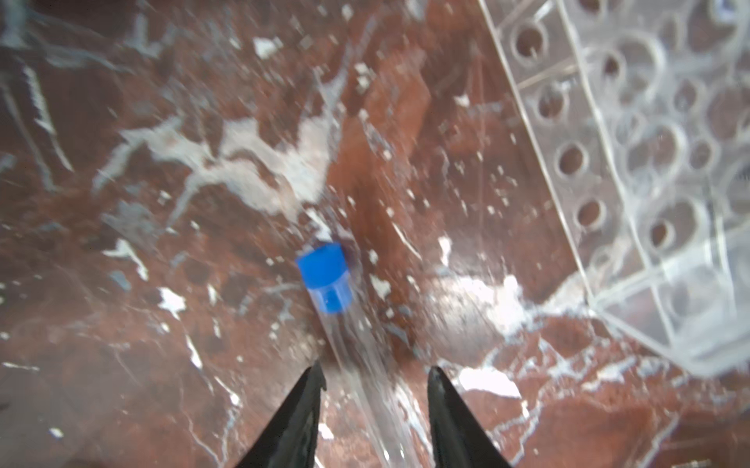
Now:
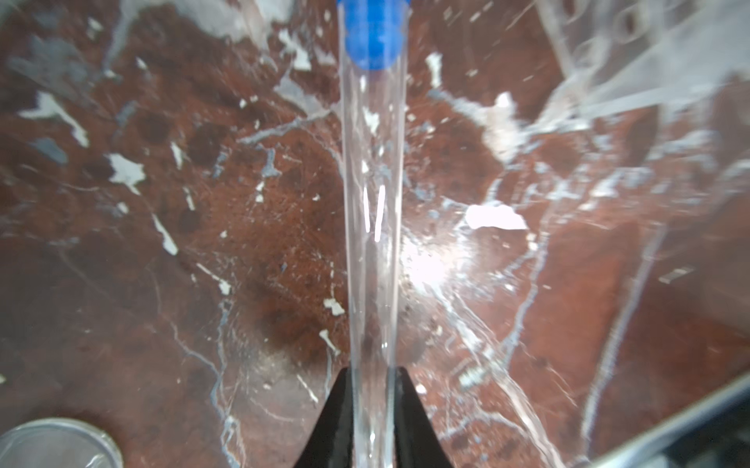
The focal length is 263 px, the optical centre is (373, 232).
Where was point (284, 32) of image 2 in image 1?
[311, 210]
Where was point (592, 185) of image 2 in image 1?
[598, 367]
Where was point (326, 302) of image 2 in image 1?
[318, 426]
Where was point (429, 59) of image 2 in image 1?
[440, 240]
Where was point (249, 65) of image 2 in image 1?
[279, 233]
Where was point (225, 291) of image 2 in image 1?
[234, 402]
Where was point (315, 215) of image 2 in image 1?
[319, 355]
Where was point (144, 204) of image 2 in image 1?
[181, 327]
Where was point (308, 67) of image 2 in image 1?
[329, 239]
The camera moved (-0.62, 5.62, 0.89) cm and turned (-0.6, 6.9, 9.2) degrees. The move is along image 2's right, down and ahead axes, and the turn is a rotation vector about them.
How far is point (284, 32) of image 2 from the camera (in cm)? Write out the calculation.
Same point in image 1: (311, 210)
Lens distortion: small, but non-square pixels can throw off triangulation
Depth by eye ≈ 8.4 cm
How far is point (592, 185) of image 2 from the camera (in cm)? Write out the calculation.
Same point in image 1: (598, 367)
Lens distortion: small, but non-square pixels can throw off triangulation
Depth by eye ≈ 11.3 cm
